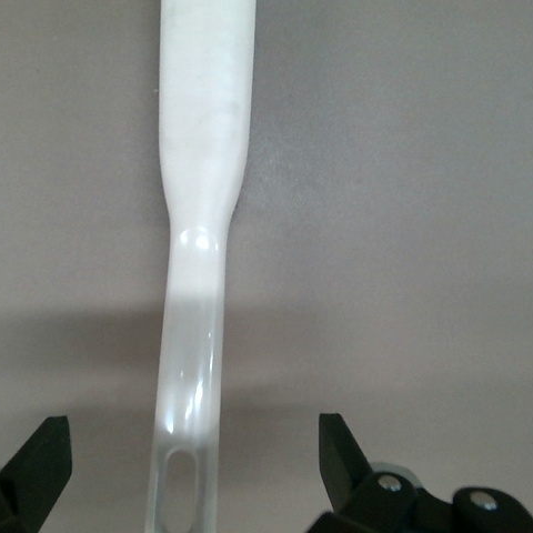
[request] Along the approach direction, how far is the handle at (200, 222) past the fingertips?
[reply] 22 mm
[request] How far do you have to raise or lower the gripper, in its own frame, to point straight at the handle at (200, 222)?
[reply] up 76 mm
